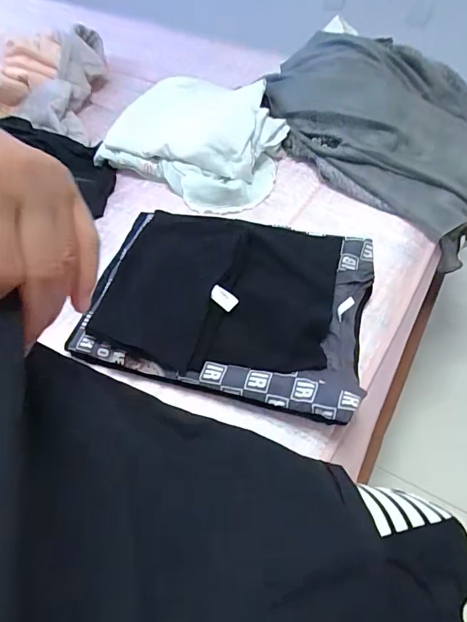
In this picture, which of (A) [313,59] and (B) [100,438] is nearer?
(B) [100,438]

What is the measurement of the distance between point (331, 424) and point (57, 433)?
371 mm

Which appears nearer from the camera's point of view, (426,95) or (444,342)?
(426,95)

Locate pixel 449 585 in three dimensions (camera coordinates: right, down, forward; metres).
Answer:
(0.205, 0.261, 0.403)

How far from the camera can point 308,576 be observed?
35.4 centimetres

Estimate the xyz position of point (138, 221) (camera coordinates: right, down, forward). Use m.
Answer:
(-0.151, -0.142, 0.674)

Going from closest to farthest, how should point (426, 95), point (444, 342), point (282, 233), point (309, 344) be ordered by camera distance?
1. point (309, 344)
2. point (282, 233)
3. point (426, 95)
4. point (444, 342)

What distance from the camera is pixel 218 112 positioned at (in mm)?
813

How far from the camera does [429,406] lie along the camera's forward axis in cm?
123.1

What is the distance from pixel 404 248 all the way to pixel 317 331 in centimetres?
24.8

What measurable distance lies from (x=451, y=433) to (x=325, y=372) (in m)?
0.920

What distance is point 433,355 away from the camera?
4.038 feet

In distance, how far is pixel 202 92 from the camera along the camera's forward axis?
2.526ft

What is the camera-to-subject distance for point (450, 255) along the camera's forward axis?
72.7cm

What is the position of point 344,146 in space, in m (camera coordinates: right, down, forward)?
(0.193, -0.286, 0.738)

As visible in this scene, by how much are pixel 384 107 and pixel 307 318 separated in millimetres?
442

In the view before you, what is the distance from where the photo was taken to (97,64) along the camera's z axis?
848mm

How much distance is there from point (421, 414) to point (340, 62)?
0.951 metres

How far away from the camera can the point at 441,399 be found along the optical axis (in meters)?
1.229

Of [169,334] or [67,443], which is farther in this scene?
[169,334]

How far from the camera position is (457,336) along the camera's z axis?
1213 mm

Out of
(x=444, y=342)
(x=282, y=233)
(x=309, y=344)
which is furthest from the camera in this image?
(x=444, y=342)

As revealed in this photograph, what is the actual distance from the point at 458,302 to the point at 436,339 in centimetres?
12.1
